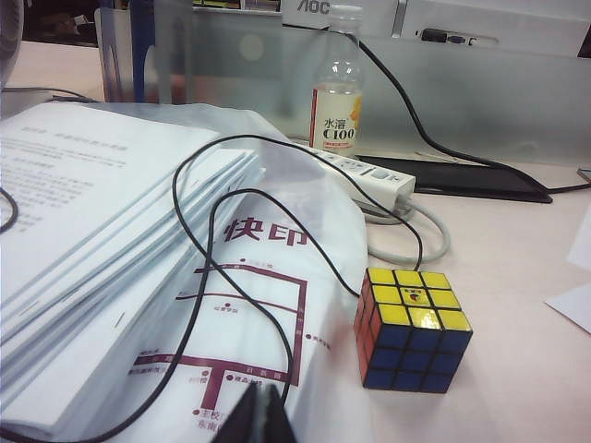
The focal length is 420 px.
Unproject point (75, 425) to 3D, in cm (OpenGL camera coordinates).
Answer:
(-10.2, -9.1, -18.8)

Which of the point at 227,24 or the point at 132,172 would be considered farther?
the point at 227,24

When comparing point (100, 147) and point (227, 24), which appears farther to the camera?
point (227, 24)

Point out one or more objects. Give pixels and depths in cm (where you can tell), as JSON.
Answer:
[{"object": "orange label", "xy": [334, 102], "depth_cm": 52.9}, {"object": "thin black cable", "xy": [208, 240]}, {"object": "white power strip", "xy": [365, 176], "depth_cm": 46.9}]

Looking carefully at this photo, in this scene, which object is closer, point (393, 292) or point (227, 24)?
point (393, 292)

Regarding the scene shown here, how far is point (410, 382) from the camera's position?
0.895 ft

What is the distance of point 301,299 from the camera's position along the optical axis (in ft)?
1.006

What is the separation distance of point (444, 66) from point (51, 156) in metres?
0.527

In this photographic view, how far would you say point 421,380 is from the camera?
0.893ft

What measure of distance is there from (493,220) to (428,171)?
0.130 meters

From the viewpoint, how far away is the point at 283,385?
0.247 metres

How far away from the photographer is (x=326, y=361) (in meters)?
0.278

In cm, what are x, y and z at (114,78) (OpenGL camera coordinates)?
(-24.8, 19.0, -55.5)

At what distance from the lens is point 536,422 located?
26.9 cm

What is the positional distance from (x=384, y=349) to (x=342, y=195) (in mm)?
200

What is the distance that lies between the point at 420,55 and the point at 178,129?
14.92 inches

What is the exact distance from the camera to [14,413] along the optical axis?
172mm

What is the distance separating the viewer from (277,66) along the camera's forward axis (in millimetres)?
609
